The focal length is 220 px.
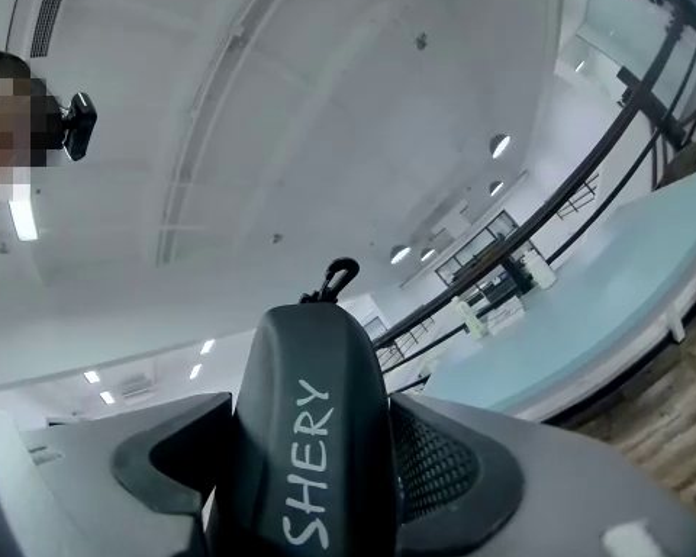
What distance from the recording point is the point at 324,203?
4.142 meters

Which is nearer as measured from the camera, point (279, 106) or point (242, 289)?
point (279, 106)

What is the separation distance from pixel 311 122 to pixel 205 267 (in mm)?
2707

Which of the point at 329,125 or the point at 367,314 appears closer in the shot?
the point at 329,125

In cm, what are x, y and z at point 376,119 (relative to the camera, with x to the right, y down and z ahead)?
(55.9, -267.3, 331.1)

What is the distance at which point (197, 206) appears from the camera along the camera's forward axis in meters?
2.395

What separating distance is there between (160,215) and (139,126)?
3.607 ft

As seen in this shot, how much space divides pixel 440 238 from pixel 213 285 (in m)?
6.897

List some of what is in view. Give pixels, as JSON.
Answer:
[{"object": "black case", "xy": [300, 488]}]

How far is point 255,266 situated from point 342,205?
7.198ft

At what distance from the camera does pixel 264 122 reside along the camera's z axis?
224.4cm

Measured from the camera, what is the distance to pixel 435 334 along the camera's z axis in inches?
300.48

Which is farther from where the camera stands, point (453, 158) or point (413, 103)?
point (453, 158)

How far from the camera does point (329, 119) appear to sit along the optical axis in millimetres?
2827

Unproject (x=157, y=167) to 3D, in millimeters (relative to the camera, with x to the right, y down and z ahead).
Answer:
(-1943, -1211, 1637)

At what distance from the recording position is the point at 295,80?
203.9 centimetres

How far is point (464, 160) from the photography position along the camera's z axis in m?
5.827

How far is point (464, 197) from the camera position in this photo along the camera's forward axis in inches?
271.13
